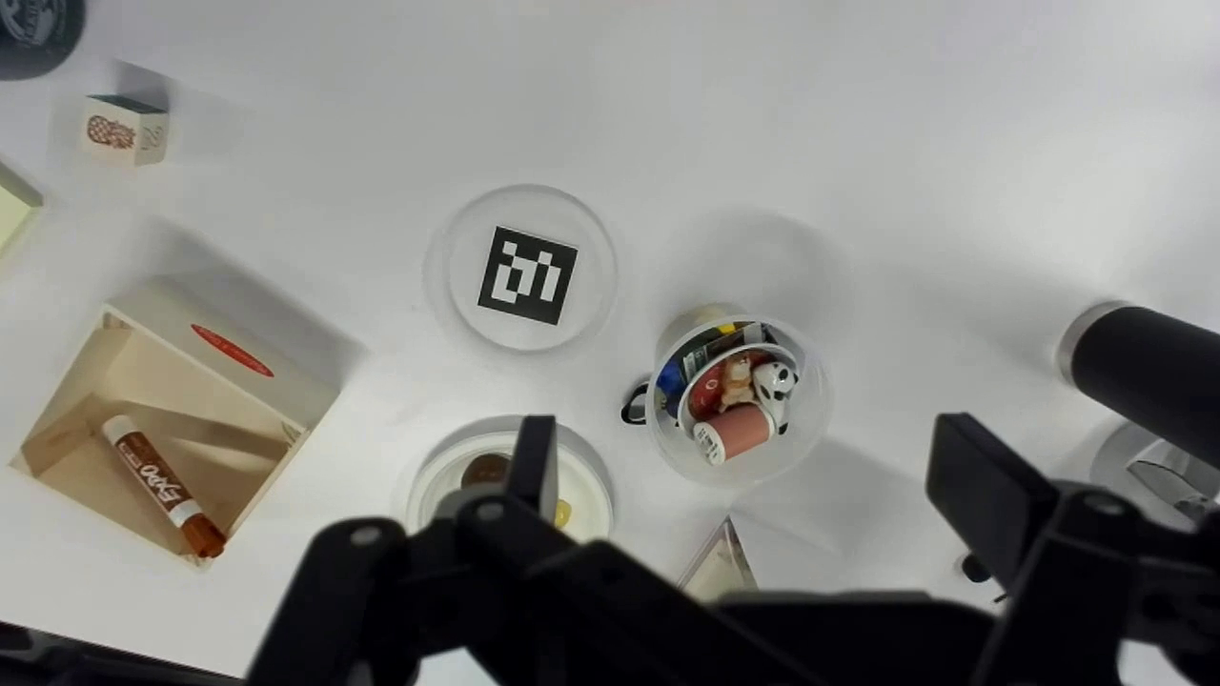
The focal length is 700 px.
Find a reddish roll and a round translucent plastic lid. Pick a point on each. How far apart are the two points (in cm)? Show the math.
Reddish roll: at (742, 432), depth ≈ 43.3 cm
Round translucent plastic lid: at (526, 272), depth ≈ 46.8 cm
Gap across the image ≈ 17.2 cm
Depth gap = 46.8 - 43.3 = 3.5 cm
Total distance = √(gap across the image² + depth gap²) = √(17.2² + 3.5²) = 17.6 cm
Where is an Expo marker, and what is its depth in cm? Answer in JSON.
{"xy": [162, 480], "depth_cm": 45.0}
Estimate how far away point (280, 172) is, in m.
0.435
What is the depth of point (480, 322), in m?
0.478
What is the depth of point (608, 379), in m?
0.500
